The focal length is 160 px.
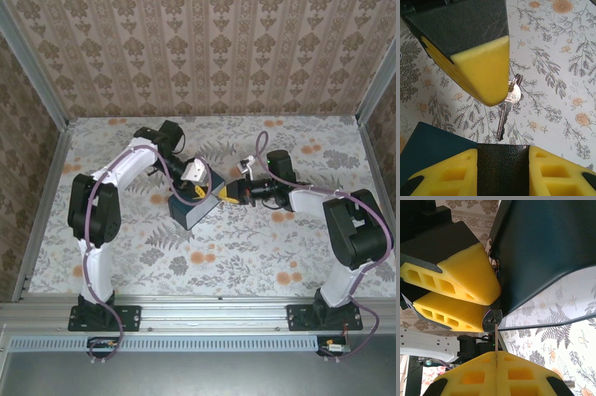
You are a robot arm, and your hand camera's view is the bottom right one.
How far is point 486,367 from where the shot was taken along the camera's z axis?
72 millimetres

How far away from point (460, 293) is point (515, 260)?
39 millimetres

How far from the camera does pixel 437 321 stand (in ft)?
0.450

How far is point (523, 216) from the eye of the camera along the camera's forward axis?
0.279 ft

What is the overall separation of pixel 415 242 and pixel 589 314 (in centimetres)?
19.6

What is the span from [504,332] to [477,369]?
41.9cm

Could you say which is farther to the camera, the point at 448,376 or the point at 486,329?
the point at 486,329

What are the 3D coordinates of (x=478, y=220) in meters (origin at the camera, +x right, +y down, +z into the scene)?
(-0.080, -0.311, 0.641)

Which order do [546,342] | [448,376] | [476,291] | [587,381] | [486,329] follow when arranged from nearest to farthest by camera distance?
1. [448,376]
2. [476,291]
3. [486,329]
4. [587,381]
5. [546,342]

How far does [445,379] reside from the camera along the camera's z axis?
63 millimetres

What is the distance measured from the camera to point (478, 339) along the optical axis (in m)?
0.537

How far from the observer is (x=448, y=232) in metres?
0.109

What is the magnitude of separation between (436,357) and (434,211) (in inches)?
15.57

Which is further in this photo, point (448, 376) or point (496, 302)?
point (496, 302)

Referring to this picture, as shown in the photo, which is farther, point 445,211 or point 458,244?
point 445,211

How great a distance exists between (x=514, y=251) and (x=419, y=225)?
79 millimetres

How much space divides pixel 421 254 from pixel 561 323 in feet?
0.705

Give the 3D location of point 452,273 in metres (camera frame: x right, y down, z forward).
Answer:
(-0.026, -0.014, 0.089)

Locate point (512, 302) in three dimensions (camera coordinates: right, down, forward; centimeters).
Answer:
(0.9, 0.3, 9.9)

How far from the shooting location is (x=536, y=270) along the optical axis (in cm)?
7.3

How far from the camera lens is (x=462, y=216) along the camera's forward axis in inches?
24.43

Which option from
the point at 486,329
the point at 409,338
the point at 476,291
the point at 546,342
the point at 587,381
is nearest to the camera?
the point at 476,291

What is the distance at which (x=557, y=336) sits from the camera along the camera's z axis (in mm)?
249
